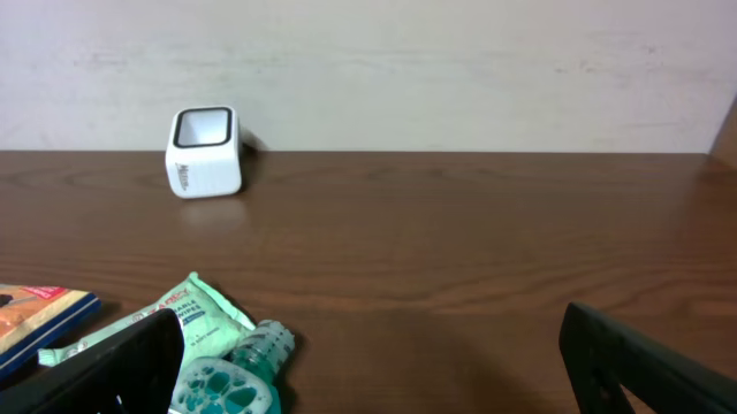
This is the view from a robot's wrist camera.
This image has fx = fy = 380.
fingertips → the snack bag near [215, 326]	22 centimetres
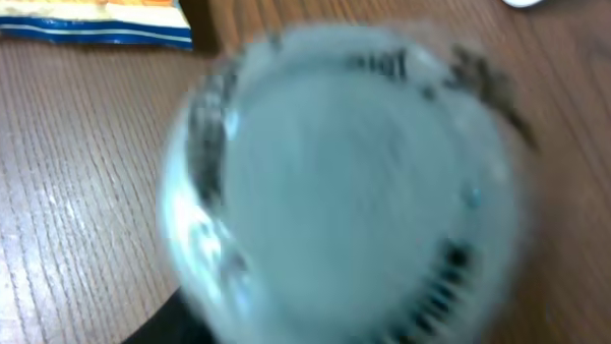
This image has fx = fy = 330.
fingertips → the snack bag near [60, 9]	18 centimetres
